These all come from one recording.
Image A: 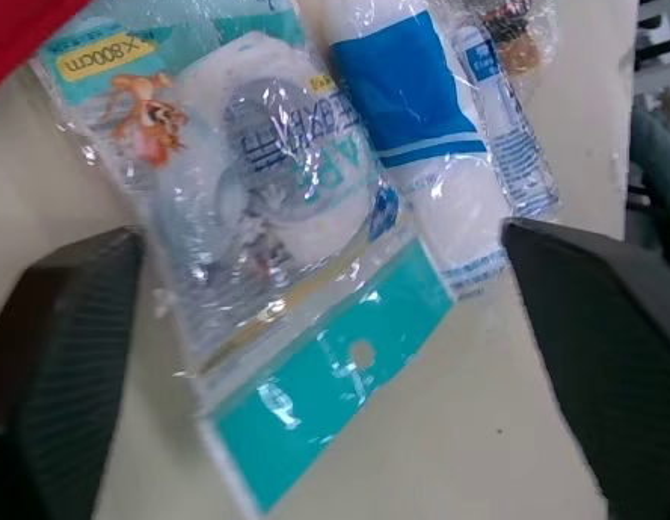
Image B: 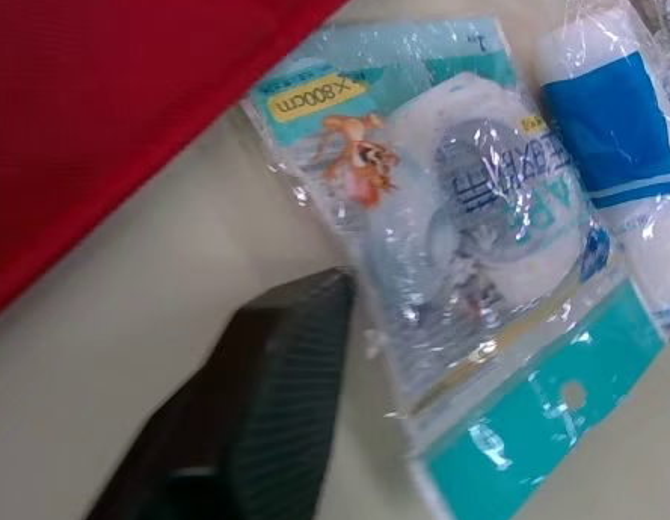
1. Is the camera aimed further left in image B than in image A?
yes
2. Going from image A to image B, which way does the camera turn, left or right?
left
